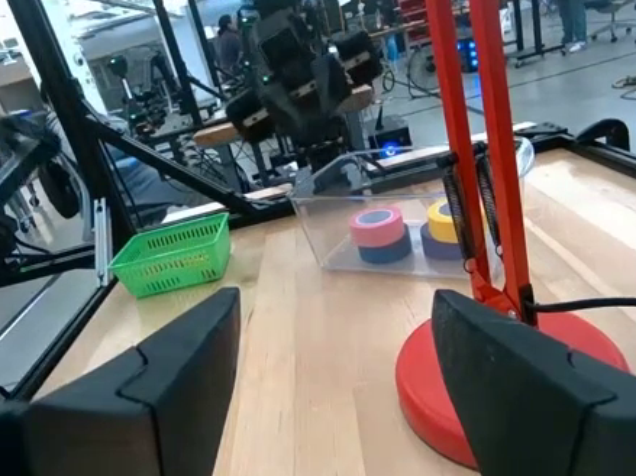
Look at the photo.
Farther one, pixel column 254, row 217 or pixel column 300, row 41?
pixel column 254, row 217

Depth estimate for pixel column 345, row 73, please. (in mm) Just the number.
558

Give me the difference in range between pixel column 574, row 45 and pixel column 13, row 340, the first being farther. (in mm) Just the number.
2438

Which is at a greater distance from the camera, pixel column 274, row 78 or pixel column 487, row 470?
pixel column 274, row 78

